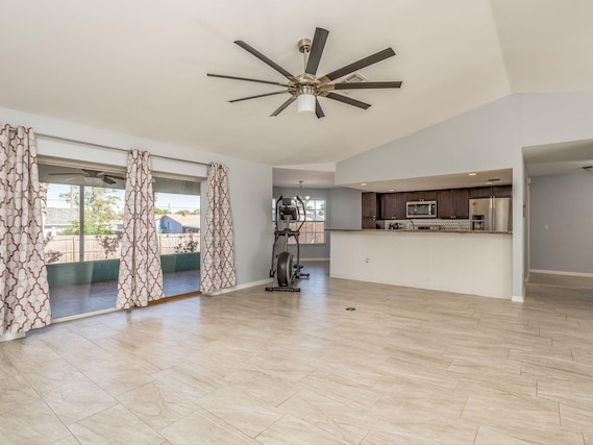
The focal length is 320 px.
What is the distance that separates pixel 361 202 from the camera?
9721mm

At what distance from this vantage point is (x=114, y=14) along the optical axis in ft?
8.10

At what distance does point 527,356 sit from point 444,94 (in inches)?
134

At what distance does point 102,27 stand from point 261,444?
315 cm

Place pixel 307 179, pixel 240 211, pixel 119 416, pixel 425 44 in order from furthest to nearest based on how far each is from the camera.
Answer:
pixel 307 179, pixel 240 211, pixel 425 44, pixel 119 416

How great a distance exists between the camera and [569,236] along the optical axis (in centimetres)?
733

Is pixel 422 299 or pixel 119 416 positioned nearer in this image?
pixel 119 416

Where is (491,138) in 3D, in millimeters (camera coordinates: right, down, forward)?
(3073, -1331, 4995)

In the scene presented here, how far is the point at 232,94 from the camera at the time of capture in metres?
3.79

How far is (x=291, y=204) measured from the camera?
650cm

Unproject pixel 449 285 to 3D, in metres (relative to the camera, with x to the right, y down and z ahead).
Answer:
(2.72, 1.11, 5.66)

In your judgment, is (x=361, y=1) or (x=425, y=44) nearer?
(x=361, y=1)

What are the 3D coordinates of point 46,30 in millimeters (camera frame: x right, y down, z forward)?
(-1921, -1477, 2573)

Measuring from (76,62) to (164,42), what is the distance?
831mm

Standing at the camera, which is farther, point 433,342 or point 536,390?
point 433,342

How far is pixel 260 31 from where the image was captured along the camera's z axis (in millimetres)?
2822

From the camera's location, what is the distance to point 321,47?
2.20m

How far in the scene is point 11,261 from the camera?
3525 millimetres

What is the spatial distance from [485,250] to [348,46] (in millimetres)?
4060

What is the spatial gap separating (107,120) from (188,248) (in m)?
2.38

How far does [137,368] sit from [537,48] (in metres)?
5.09

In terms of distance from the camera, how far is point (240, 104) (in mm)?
4104

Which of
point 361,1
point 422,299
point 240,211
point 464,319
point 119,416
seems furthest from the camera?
point 240,211
